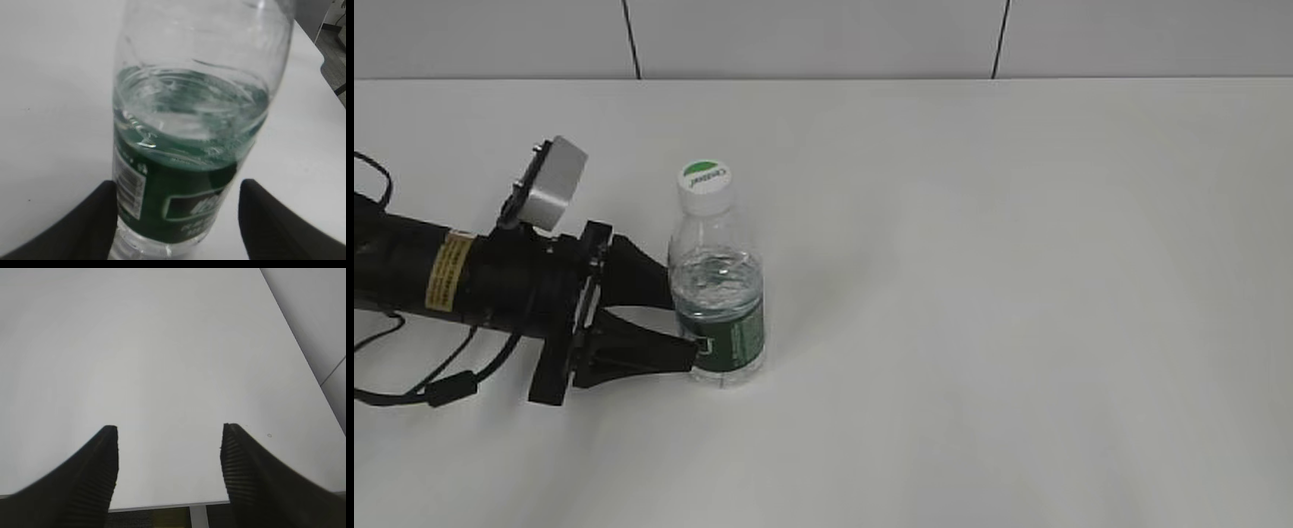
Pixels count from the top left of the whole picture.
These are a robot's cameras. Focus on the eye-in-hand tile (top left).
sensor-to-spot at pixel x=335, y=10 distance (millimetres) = 2164
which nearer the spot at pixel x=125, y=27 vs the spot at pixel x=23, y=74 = spot at pixel x=23, y=74
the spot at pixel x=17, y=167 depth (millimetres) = 171
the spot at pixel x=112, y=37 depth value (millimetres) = 317
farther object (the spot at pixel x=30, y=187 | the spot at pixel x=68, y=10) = spot at pixel x=68, y=10
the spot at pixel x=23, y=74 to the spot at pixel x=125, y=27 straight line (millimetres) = 150
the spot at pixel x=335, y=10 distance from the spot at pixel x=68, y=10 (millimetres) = 2442
